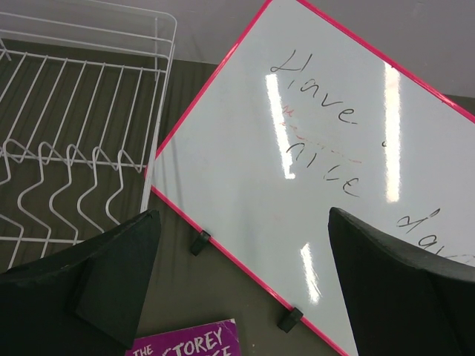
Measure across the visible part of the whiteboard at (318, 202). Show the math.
Real span ≈ 29.8 cm
Edge pixels: (259, 283), (414, 75)
Span in pixels = √((414 − 259)² + (283 − 75)²) = 259 px
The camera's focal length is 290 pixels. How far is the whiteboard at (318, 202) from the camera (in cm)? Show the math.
Distance from the camera = focal length × real span / span in pixels = 290 × 29.8 / 259 = 33.4 cm
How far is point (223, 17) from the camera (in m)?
0.478
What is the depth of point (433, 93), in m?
0.312
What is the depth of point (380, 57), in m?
0.322
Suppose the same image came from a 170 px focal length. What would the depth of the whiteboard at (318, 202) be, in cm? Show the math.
Distance from the camera = focal length × real span / span in pixels = 170 × 29.8 / 259 = 19.6 cm
